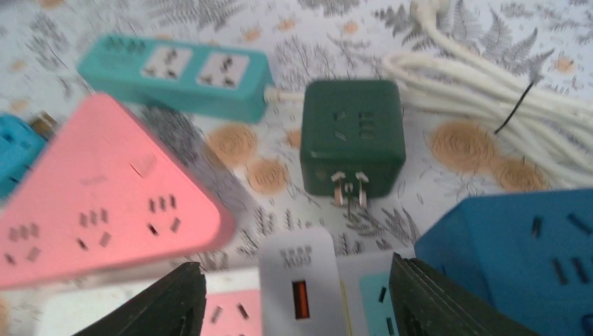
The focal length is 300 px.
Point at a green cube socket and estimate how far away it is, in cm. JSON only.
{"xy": [352, 148], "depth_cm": 15.7}
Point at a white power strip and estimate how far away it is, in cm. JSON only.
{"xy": [77, 308], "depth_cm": 15.7}
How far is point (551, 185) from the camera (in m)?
0.197
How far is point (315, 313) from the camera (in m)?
0.101
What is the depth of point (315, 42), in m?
0.279
